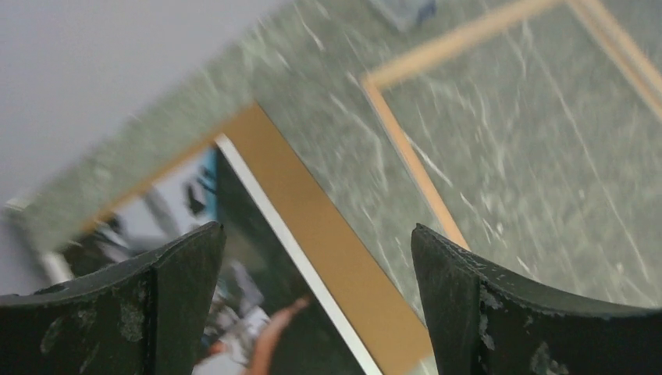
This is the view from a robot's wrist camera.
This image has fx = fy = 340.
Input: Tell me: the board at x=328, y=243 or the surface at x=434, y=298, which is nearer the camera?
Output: surface at x=434, y=298
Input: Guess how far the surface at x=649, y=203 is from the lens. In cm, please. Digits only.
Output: 41.0
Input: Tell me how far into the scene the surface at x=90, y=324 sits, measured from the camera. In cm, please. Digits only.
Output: 6.6
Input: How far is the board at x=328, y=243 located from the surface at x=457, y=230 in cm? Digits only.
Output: 16.3
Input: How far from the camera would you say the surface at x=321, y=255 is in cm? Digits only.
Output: 43.2
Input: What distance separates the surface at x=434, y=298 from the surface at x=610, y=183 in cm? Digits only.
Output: 44.0
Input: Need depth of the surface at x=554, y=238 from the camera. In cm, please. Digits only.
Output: 41.2
